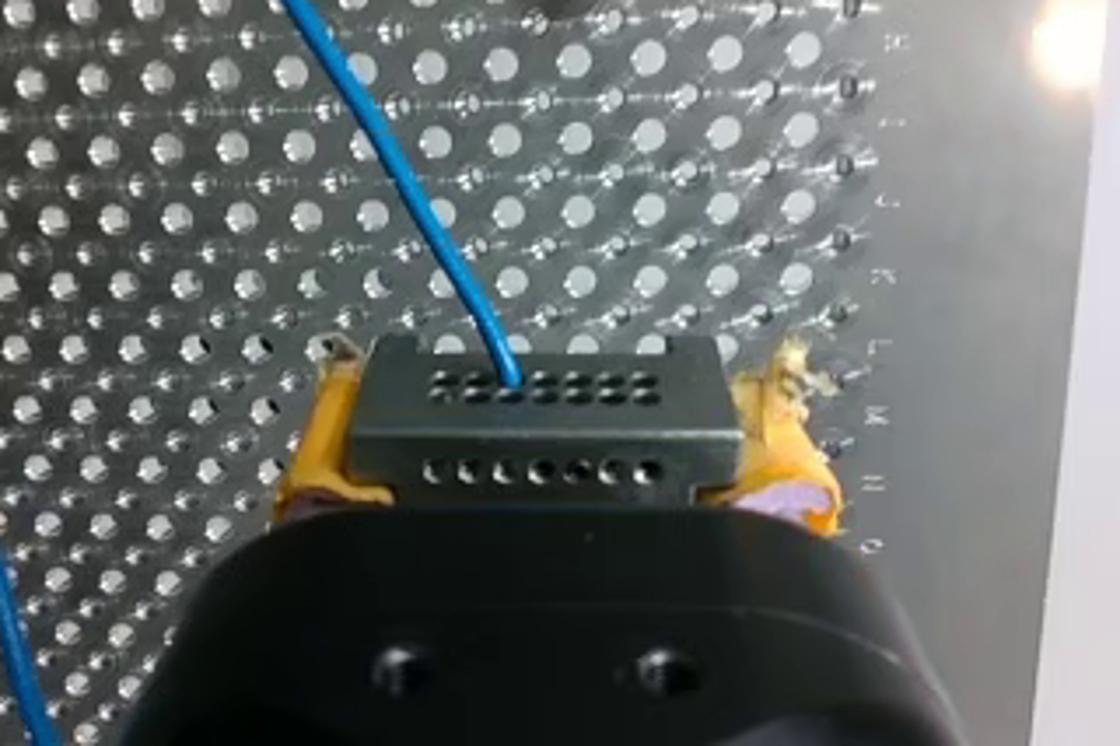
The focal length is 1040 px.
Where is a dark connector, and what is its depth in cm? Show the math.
Location: (537, 446)
Edge pixels: (351, 418), (736, 422)
Apparent span = √((736 - 351)² + (422 - 418)²) = 385 px
Real span ≈ 4.3 cm
Depth = focal length × real span / apparent span = 1040 × 4.3 / 385 = 11.6 cm
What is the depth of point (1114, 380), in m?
0.296
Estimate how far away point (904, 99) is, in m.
0.274
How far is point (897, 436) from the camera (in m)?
0.299
